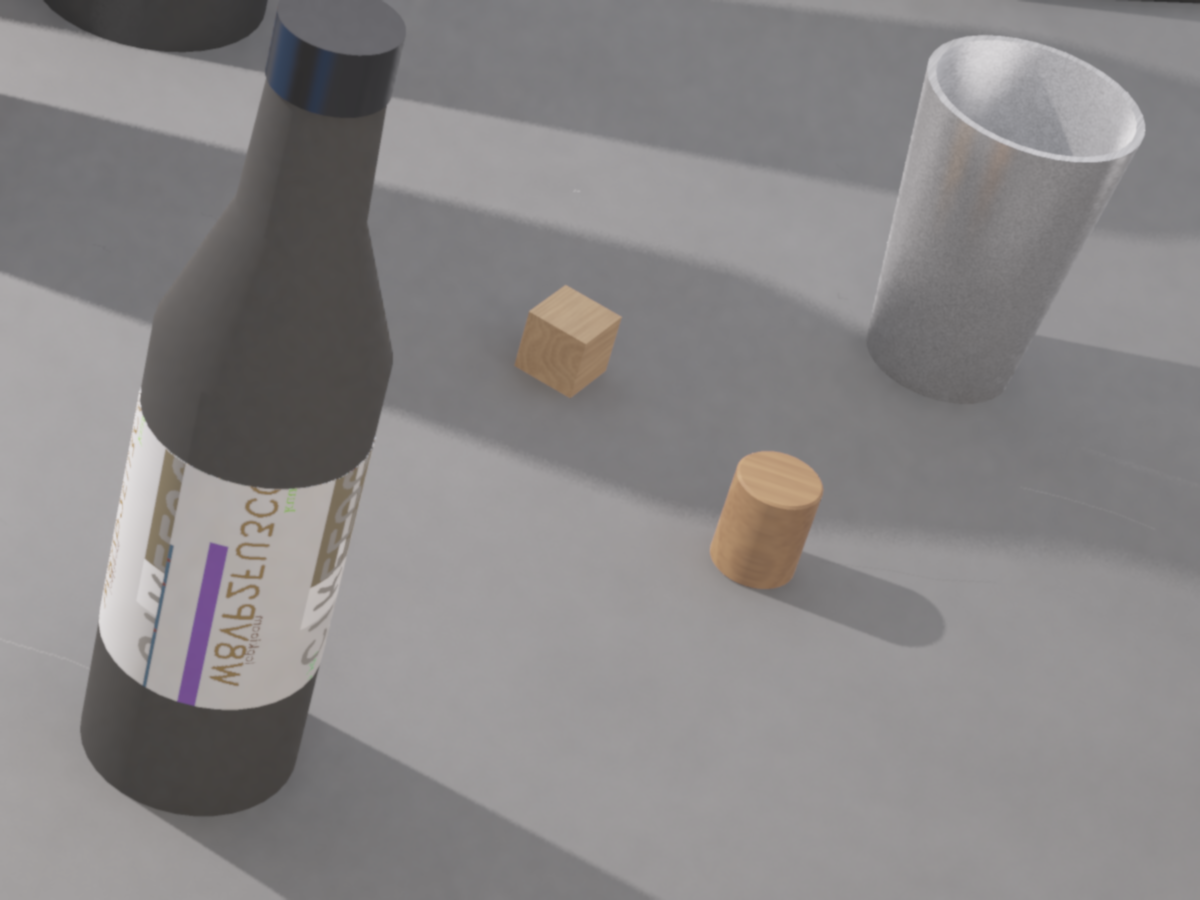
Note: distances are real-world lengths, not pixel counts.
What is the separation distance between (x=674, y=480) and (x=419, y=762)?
0.167 m

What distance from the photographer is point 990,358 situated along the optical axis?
3.391 feet

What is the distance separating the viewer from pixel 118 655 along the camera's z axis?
78.9cm

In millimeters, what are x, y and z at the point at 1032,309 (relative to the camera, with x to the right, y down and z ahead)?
(146, -47, 1023)

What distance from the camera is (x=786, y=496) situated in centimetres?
92.5

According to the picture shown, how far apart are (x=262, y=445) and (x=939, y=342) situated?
35.7 centimetres

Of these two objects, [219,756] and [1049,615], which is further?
[1049,615]

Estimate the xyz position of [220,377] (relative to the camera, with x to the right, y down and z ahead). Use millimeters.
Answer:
(-91, -17, 726)

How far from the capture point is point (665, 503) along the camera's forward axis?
0.964 m

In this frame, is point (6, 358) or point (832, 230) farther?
point (832, 230)

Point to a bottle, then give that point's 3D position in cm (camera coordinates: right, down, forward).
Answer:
(252, 441), at (-8.4, -0.2, 73.2)

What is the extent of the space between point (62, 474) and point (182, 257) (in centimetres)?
12.5

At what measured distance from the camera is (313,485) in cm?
74.6

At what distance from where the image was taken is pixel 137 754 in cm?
80.0

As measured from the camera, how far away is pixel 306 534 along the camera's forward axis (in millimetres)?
757

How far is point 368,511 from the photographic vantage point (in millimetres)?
927

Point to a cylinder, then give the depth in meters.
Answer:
[766,520], 0.924 meters

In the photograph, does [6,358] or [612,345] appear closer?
[6,358]

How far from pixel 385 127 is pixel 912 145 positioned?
0.202 m
